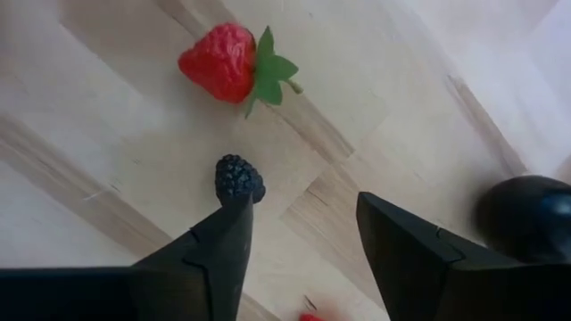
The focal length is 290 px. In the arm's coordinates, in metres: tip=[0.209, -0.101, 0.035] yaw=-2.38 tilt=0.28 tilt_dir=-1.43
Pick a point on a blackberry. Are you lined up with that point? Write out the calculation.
Blackberry: pixel (238, 181)
Going straight down, the gripper lands at: (288, 181)
Error right in the picture ~ -0.027 m
Error up in the picture ~ 0.005 m
Picture right, in the arm's axes = (cos(yaw), sin(yaw)) = (cos(-2.38), sin(-2.38)) = (-0.724, -0.690)
Picture up, in the arm's axes = (-sin(yaw), cos(yaw)) = (0.690, -0.724)
Move = error right * picture right + error up * picture up = -0.027 * (-0.724, -0.690) + 0.005 * (0.690, -0.724) = (0.023, 0.015) m
Target = tip + move = (0.209, -0.101) + (0.023, 0.015) = (0.232, -0.086) m
Length of the move = sqrt(0.023**2 + 0.015**2) = 0.027 m
Lined up (within 0.02 m)? 0.027 >= 0.02, so no
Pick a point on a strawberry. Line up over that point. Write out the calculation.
Strawberry: pixel (236, 69)
Going straight down, the gripper lands at: (288, 181)
Error right in the picture ~ -0.027 m
Error up in the picture ~ 0.052 m
Picture right, in the arm's axes = (cos(yaw), sin(yaw)) = (cos(-2.38), sin(-2.38)) = (-0.724, -0.690)
Picture up, in the arm's axes = (-sin(yaw), cos(yaw)) = (0.690, -0.724)
Move = error right * picture right + error up * picture up = -0.027 * (-0.724, -0.690) + 0.052 * (0.690, -0.724) = (0.055, -0.019) m
Target = tip + move = (0.209, -0.101) + (0.055, -0.019) = (0.264, -0.120) m
Length of the move = sqrt(0.055**2 + (-0.019)**2) = 0.058 m
Lined up already (within 0.02 m)? 0.058 >= 0.02, so no
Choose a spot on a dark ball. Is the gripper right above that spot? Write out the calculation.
Dark ball: pixel (524, 208)
Going straight down, the gripper lands at: (288, 181)
Error right in the picture ~ 0.129 m
Error up in the picture ~ -0.015 m
Picture right, in the arm's axes = (cos(yaw), sin(yaw)) = (cos(-2.38), sin(-2.38)) = (-0.724, -0.690)
Picture up, in the arm's axes = (-sin(yaw), cos(yaw)) = (0.690, -0.724)
Move = error right * picture right + error up * picture up = 0.129 * (-0.724, -0.690) + (-0.015) * (0.690, -0.724) = (-0.104, -0.078) m
Target = tip + move = (0.209, -0.101) + (-0.104, -0.078) = (0.105, -0.179) m
Length of the move = sqrt((-0.104)**2 + (-0.078)**2) = 0.130 m
Lined up (within 0.02 m)? 0.130 >= 0.02, so no
